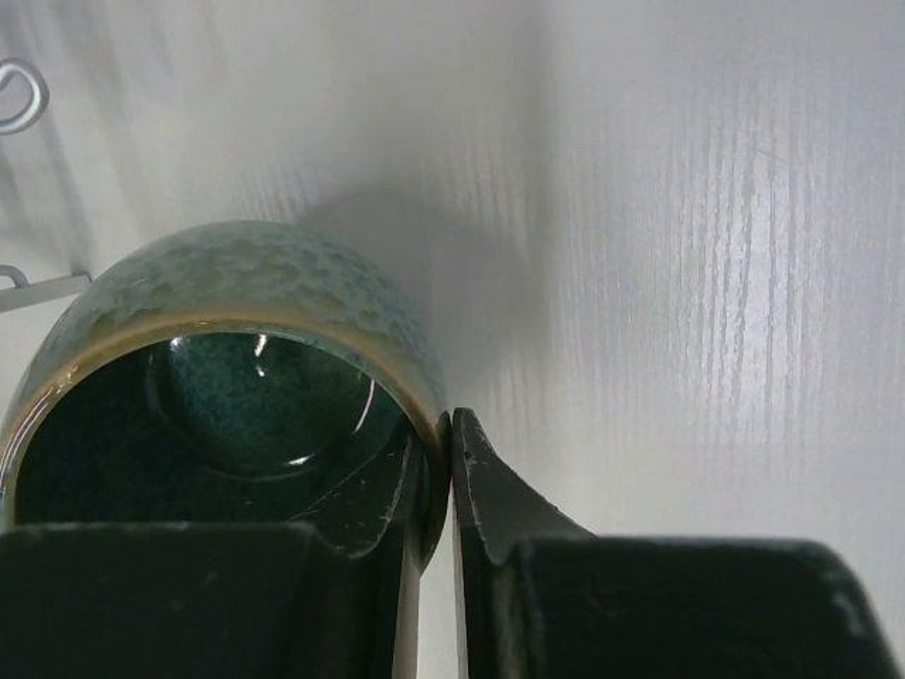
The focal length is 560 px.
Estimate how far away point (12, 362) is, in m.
0.249
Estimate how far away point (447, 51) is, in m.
0.160
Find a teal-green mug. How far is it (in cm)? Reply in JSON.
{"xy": [236, 367], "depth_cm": 16.2}
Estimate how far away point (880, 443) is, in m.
0.166
